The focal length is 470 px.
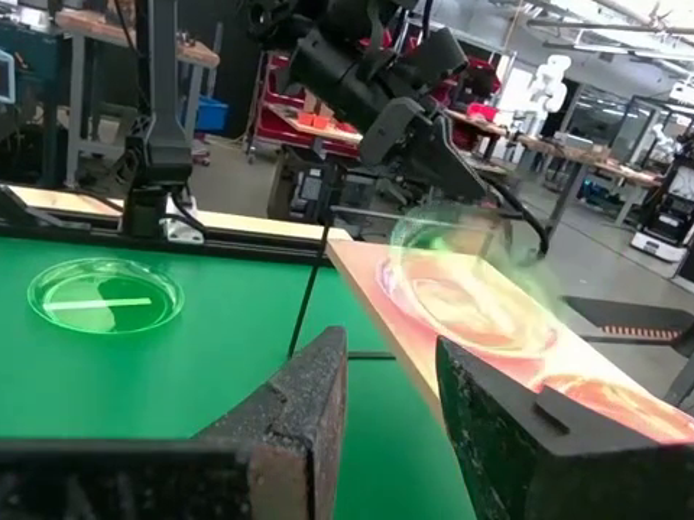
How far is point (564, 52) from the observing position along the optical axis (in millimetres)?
4965

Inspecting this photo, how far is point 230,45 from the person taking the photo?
3.41m

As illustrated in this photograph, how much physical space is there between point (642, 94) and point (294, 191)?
14.179 feet

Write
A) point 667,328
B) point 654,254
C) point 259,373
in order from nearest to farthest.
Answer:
point 259,373, point 667,328, point 654,254

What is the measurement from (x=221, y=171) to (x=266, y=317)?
3202mm

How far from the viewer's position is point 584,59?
495.7cm

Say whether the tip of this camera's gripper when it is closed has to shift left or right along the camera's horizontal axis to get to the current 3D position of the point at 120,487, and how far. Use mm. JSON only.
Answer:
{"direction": "left", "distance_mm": 27}

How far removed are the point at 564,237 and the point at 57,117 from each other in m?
4.41

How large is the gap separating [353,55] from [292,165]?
254.0 centimetres

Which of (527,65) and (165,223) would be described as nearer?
(165,223)

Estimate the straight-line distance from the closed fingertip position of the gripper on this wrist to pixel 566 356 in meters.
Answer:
0.30

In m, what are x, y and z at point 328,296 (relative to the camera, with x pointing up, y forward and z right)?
(-0.052, 0.655, -0.026)

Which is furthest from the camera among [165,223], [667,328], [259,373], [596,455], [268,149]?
[268,149]

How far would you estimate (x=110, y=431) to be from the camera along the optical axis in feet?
1.17

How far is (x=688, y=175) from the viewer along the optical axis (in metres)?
4.79

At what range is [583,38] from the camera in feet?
16.07

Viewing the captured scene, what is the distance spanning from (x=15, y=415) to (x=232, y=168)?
3.52m

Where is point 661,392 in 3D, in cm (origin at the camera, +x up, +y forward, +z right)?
(-68.3, 241.6, 162.3)

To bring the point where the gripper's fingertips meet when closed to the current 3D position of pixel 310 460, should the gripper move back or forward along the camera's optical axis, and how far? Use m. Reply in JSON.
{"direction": "back", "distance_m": 0.048}

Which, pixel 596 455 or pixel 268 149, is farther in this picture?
pixel 268 149

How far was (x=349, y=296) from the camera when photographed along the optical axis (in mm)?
672

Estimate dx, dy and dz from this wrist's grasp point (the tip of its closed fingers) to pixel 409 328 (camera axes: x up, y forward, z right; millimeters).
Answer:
(-31, 231, 37)

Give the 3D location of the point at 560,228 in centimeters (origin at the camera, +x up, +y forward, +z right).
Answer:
(32.6, 491.7, 223.2)

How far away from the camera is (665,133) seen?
4.92 metres

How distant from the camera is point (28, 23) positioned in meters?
2.02

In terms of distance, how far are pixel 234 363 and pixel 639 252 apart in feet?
17.98

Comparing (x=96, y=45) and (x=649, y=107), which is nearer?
(x=96, y=45)
